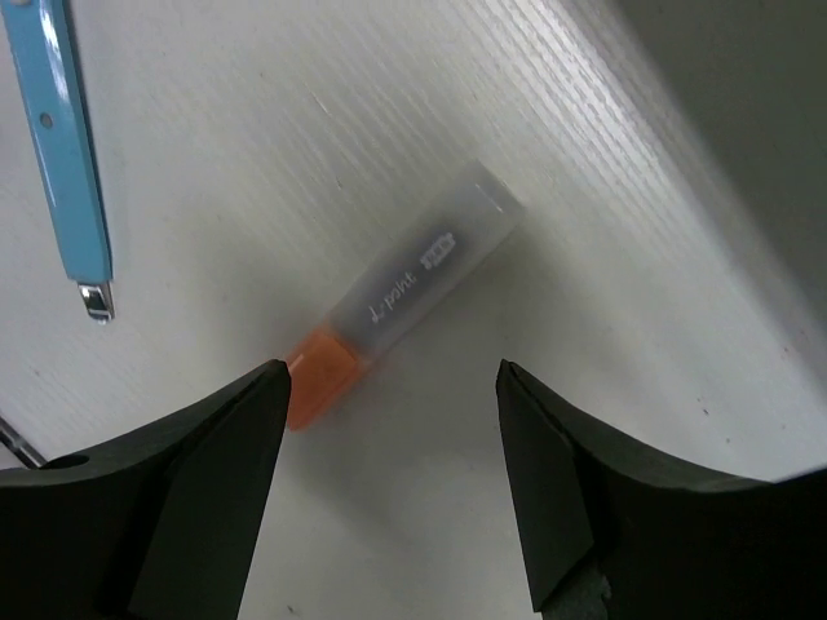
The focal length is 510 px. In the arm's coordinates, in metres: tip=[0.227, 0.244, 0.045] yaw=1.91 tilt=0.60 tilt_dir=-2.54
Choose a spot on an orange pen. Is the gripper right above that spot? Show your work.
Orange pen: pixel (401, 304)
Where the gripper would land: (412, 337)
Gap right in the image ≈ -0.002 m
Gap up in the image ≈ 0.016 m
Image right, in the arm's axes = (cos(yaw), sin(yaw)) = (cos(1.91), sin(1.91)) = (-0.333, 0.943)
Image up, in the arm's axes = (-sin(yaw), cos(yaw)) = (-0.943, -0.333)
Move = gap right × image right + gap up × image up = -0.002 × (-0.333, 0.943) + 0.016 × (-0.943, -0.333) = (-0.014, -0.007) m
Goal = tip + move = (0.227, 0.244) + (-0.014, -0.007) = (0.213, 0.237) m
Length of the move = √((-0.014)² + (-0.007)²) = 0.016 m
Lined up (within 0.02 m)? 0.016 < 0.02, so yes
